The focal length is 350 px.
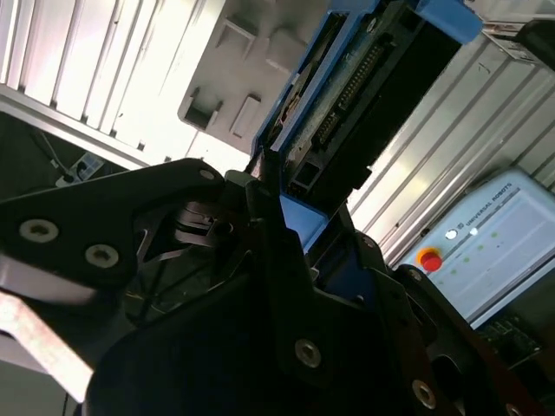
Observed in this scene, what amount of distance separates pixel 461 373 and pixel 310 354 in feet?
0.17

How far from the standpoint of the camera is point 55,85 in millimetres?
437

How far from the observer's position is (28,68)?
42.7cm

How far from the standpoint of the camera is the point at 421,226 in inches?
21.76

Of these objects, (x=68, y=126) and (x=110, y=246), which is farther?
(x=68, y=126)

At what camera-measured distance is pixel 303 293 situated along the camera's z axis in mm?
77

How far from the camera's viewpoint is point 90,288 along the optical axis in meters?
0.06

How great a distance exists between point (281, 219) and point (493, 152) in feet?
1.66

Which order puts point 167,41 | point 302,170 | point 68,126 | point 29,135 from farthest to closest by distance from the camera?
point 29,135
point 68,126
point 167,41
point 302,170

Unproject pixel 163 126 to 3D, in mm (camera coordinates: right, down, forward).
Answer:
(-152, -109, 466)

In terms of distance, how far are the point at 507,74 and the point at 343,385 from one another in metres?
0.51

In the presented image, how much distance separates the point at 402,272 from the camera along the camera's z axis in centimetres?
12.0

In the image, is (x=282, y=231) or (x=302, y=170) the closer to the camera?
(x=282, y=231)

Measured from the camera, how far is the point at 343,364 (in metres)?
0.07

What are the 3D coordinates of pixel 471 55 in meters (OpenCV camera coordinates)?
(0.244, -0.189, 0.425)

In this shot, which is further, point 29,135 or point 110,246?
point 29,135

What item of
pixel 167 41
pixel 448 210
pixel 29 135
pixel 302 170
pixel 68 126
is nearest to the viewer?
pixel 302 170

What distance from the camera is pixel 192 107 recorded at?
0.44 meters

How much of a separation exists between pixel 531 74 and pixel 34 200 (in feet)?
1.81

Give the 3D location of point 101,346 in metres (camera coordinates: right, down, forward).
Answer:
(-0.032, 0.026, 0.063)

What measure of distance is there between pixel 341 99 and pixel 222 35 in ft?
1.11

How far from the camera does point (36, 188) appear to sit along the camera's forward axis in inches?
55.74

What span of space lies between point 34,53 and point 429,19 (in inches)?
19.12
